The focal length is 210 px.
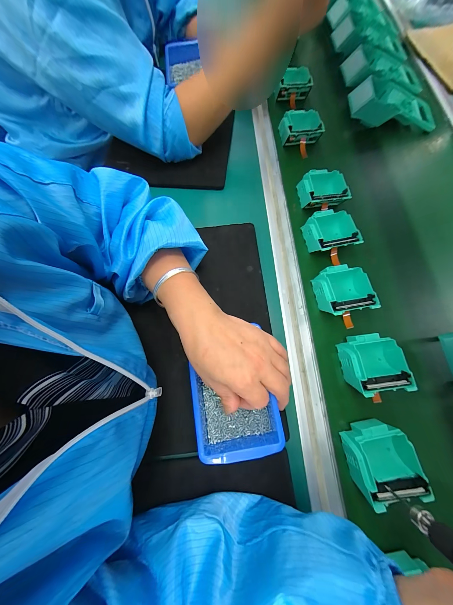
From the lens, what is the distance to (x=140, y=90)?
0.33 m

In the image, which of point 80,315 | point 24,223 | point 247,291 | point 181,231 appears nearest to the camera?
point 24,223

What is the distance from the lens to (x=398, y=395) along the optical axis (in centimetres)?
31.2

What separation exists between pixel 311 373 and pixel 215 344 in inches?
7.07

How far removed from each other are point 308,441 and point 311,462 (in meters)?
0.02

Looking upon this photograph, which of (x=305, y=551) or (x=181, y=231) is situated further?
(x=181, y=231)

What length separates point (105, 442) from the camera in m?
0.17

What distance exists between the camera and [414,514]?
21.7 centimetres

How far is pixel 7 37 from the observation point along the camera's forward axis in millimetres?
321

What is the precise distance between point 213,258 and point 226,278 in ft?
0.14

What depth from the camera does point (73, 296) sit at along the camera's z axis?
0.674 feet

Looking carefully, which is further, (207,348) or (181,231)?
(181,231)

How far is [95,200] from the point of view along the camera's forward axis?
263 mm

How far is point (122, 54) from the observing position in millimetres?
316

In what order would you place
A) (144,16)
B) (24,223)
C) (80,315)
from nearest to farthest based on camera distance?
(24,223)
(80,315)
(144,16)

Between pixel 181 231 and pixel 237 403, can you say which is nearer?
pixel 237 403

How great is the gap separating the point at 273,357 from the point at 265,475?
0.518 feet

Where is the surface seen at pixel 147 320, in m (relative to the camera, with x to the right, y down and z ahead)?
(-0.122, 0.029, 0.332)

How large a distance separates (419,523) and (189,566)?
22.6 centimetres

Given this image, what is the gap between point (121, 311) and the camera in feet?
0.91

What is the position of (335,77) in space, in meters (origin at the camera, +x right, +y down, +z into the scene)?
(0.284, -0.585, 0.557)

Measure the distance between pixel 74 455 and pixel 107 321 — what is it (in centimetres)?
13.0

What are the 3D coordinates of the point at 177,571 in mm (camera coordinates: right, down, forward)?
(-42, 232, 185)
